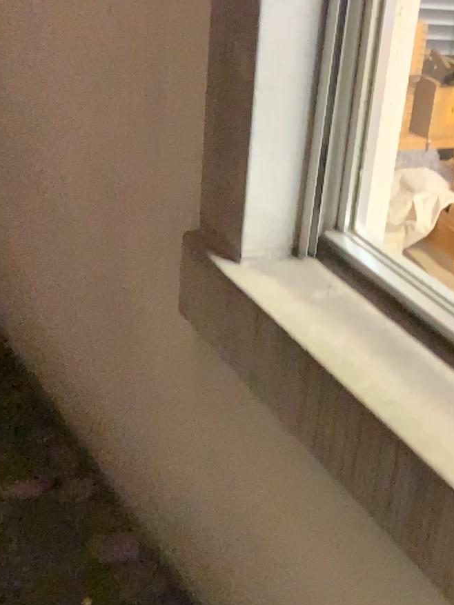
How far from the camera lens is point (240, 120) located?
4.96ft

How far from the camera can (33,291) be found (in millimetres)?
2678

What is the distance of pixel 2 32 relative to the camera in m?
2.64

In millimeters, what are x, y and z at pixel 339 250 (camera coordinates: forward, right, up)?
(1623, 165, 77)

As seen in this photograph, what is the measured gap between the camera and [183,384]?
185cm

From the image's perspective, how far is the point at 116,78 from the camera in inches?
78.0

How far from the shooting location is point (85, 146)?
2.17 metres

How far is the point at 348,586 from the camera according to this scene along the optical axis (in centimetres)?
141

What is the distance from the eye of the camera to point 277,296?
59.1 inches

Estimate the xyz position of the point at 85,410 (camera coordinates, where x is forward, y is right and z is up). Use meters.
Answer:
(2.44, -0.31, -0.24)

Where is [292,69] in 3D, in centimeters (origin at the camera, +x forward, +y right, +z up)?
(152, 9, 31)

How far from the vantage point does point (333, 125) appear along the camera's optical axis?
5.18 ft
